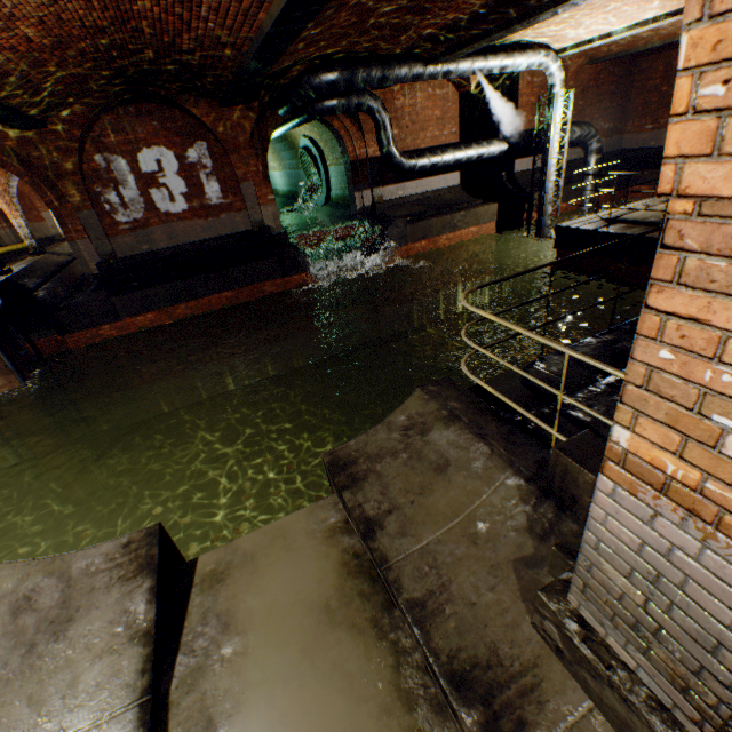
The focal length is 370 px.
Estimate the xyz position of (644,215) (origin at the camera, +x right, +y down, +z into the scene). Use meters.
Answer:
(7.34, -3.96, 9.64)

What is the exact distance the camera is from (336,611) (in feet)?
8.94

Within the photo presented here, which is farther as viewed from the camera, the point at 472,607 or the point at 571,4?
the point at 571,4

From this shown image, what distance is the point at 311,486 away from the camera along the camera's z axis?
34.5 feet

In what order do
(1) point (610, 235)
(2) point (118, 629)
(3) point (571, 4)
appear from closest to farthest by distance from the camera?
(2) point (118, 629)
(3) point (571, 4)
(1) point (610, 235)

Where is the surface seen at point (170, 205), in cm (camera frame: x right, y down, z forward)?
(-658, -542, 1234)

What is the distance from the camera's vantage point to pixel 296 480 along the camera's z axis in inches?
425

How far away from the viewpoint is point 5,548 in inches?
392

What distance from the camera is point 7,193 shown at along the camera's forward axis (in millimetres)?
17656

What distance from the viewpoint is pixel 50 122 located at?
954 centimetres

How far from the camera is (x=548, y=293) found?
168 inches

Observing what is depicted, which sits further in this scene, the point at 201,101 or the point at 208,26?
the point at 201,101

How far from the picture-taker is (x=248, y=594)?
3047mm

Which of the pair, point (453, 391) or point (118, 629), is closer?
point (118, 629)

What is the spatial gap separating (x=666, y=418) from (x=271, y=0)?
6.25 m

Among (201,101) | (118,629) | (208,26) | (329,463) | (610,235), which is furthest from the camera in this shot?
(201,101)

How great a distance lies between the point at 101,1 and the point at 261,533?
686 centimetres

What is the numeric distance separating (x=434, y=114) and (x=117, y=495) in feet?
58.1

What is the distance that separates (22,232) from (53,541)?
16.9 m

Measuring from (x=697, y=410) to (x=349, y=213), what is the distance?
1745cm

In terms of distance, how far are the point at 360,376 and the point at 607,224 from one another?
903 centimetres

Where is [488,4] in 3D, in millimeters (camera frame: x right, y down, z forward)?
(2232, -6572, 6645)

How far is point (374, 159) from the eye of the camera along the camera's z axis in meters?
14.3
